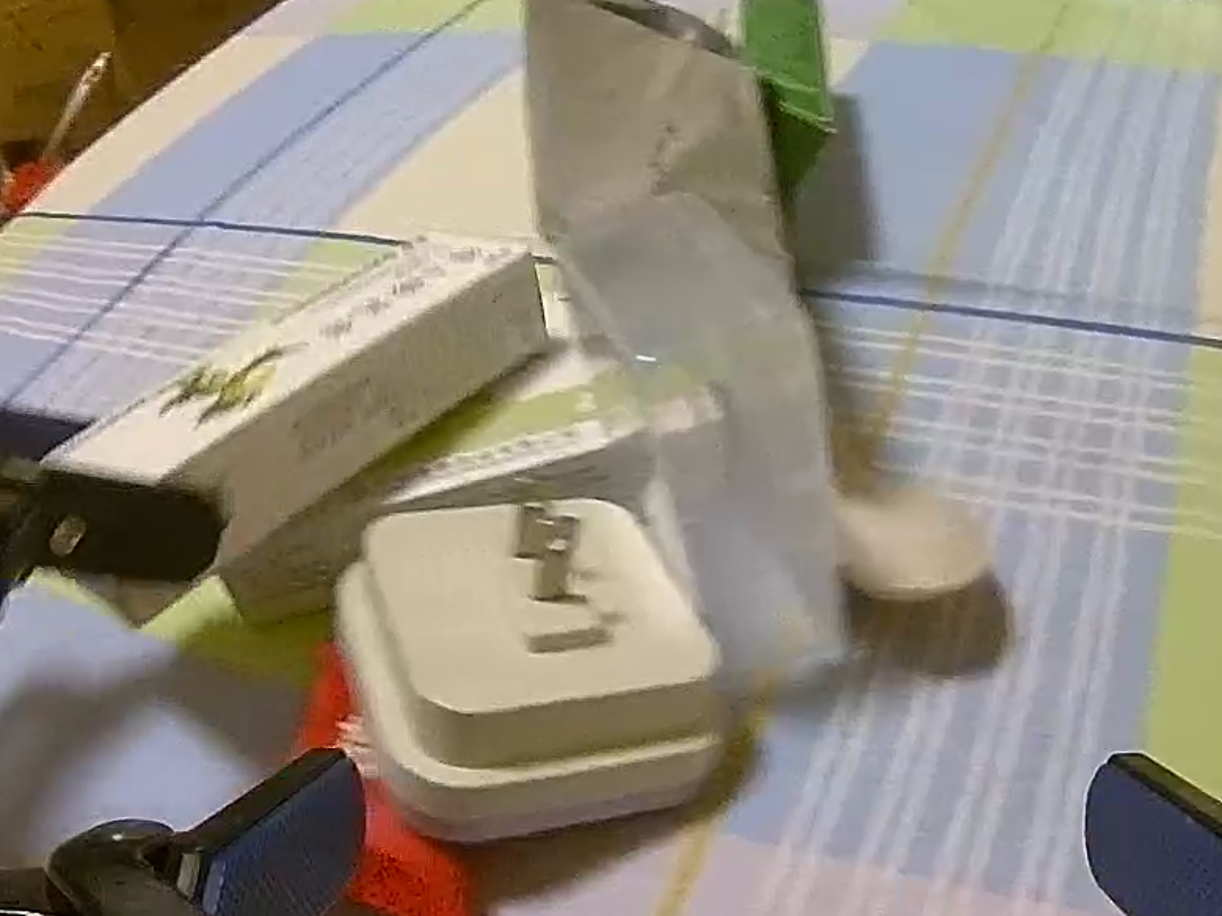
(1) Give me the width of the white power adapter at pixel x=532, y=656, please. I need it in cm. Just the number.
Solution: 6.4
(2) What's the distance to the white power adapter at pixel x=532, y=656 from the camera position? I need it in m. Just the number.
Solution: 0.197
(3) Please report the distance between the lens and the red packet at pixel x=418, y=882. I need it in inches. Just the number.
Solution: 7.5
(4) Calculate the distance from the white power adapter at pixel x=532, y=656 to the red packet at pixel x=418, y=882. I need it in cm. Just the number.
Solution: 4.5
